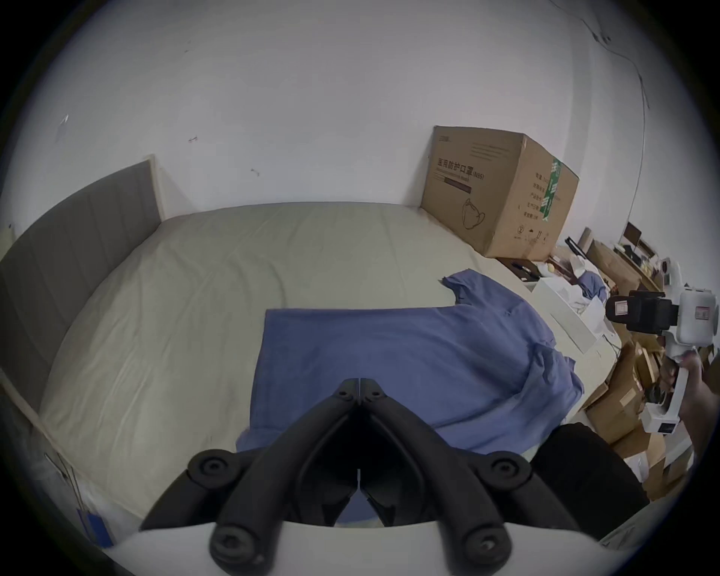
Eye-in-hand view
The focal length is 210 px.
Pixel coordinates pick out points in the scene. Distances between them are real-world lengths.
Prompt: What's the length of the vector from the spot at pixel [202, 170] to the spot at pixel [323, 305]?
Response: 40.2 inches

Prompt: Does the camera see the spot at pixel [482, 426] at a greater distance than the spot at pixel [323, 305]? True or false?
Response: False

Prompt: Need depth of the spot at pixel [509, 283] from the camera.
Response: 23.4 inches

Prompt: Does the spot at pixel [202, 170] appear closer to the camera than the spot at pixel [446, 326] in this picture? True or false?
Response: False

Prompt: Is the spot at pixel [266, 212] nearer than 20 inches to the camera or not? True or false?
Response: False

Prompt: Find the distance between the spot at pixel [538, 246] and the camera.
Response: 30.0 inches

